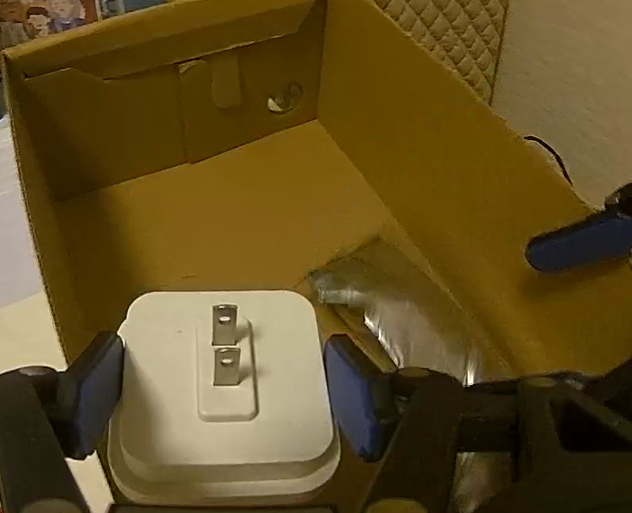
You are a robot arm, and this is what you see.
### Tell me how far into the scene the white charger plug near 225,396 sits, measured from the camera. [centimetres] Round it.
About 14 centimeters.

### Tell me the distance from the viewpoint to the spot at 182,475. [centimetres] Round it.
About 13 centimeters.

### Distance of the open cardboard box near 432,111 relative to the white charger plug near 225,396 (centimetres)? Round it.
About 22 centimeters.

### At what distance from the camera does the open cardboard box near 432,111 appear (centimetres)? Round it.
About 31 centimeters.

### Quick one: depth of the spot at 392,195 (centimetres)? Round it.
About 39 centimeters.

### Which one is more distant from the lens: the spot at 9,353 or the spot at 259,95?
The spot at 259,95.

